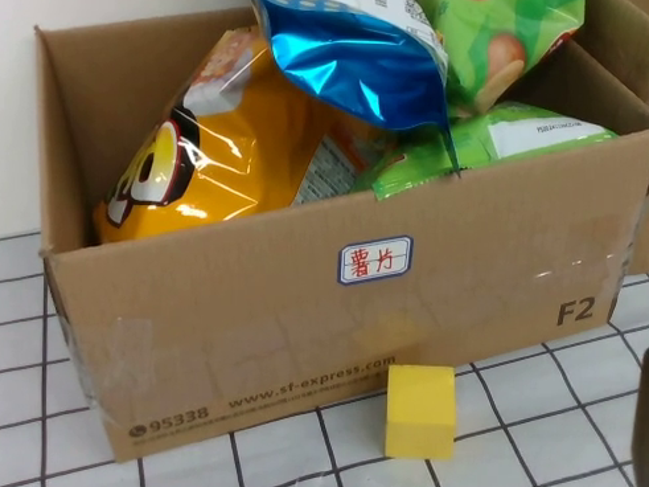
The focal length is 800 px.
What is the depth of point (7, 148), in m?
0.523
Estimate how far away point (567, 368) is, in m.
0.479
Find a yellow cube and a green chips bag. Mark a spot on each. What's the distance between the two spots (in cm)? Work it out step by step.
Yellow cube: pixel (420, 391), depth ≈ 42.0 cm
Green chips bag: pixel (517, 130), depth ≈ 40.9 cm
Gap across the image ≈ 14.5 cm
Depth gap = 42.0 - 40.9 = 1.1 cm
Distance = sqrt(gap across the image^2 + depth gap^2) = sqrt(14.5^2 + 1.1^2) = 14.5 cm
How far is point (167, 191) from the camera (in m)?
0.399
